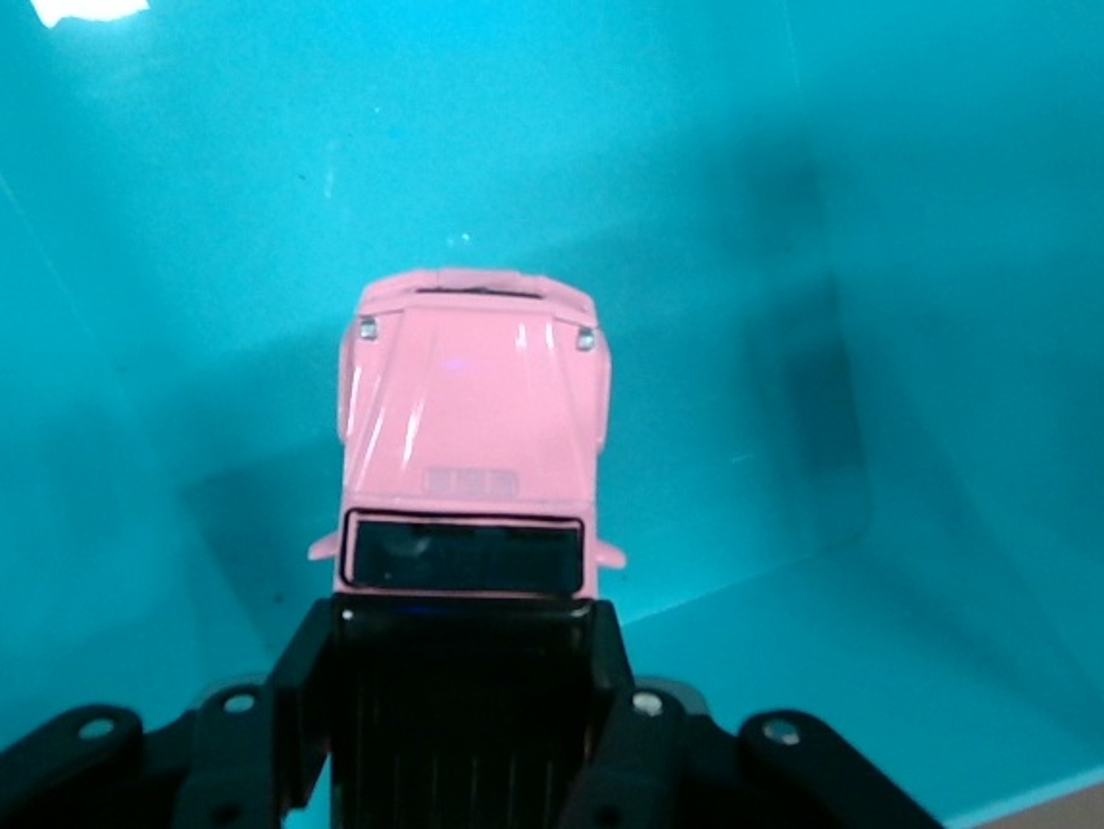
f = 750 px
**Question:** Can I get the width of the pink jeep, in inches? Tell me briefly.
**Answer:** About 1.8 inches, judging by the image.

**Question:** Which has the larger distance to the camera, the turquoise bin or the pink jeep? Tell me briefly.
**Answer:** The turquoise bin is the more distant one.

